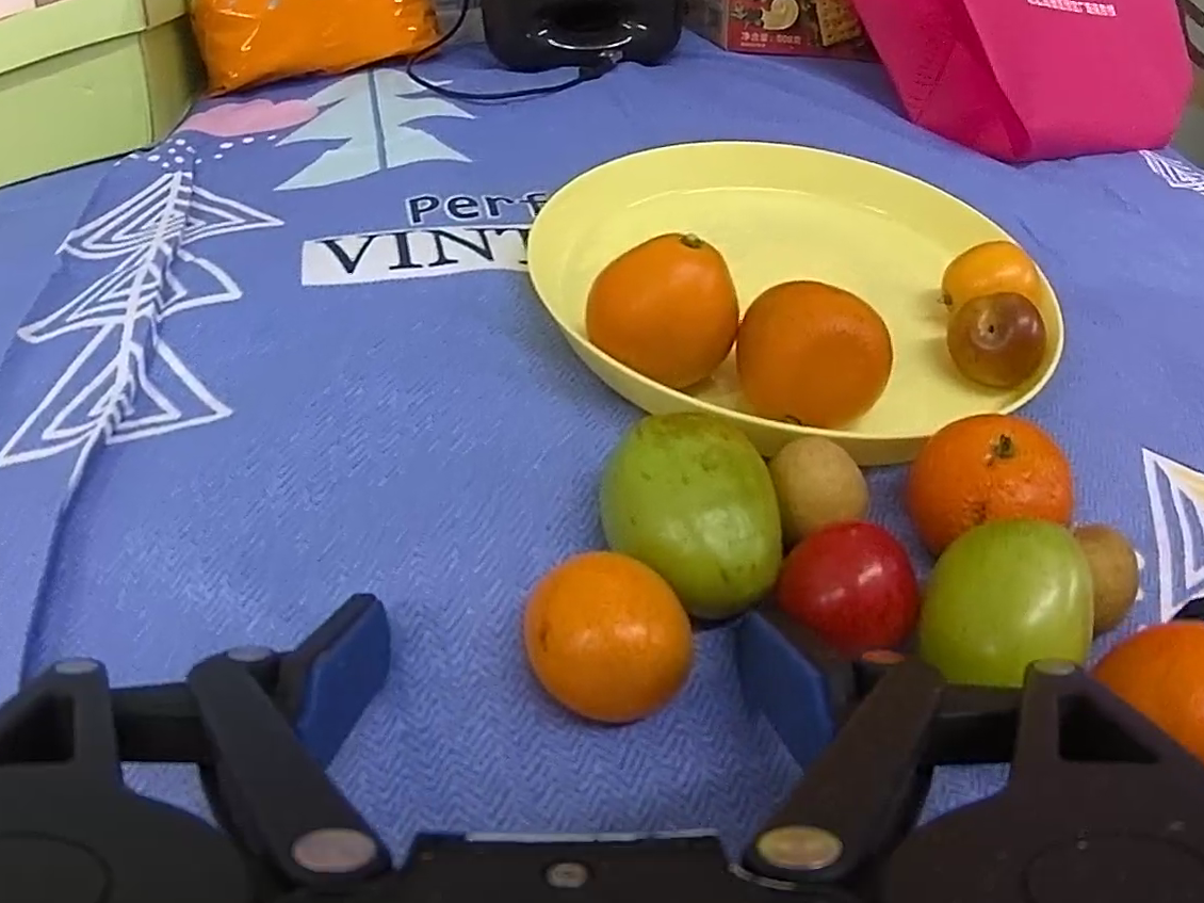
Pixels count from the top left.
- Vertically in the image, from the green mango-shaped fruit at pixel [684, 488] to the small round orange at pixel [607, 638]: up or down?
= down
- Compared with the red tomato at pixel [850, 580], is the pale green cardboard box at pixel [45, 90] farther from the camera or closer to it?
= farther
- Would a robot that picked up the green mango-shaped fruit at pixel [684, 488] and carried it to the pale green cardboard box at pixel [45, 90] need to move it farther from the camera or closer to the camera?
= farther
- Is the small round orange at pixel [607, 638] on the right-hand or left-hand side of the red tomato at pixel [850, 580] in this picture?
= left
